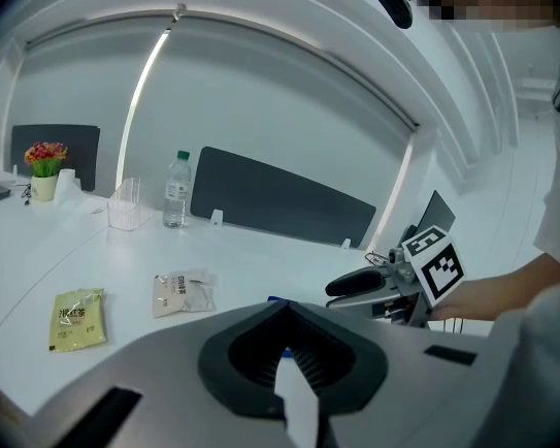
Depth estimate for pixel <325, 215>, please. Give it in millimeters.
637 mm

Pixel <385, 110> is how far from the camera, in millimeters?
797 mm

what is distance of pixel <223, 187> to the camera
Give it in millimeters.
495 mm

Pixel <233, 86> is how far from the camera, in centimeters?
60.2 cm

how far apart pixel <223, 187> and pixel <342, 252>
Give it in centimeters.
56.9 cm

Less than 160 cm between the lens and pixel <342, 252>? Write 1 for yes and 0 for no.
1

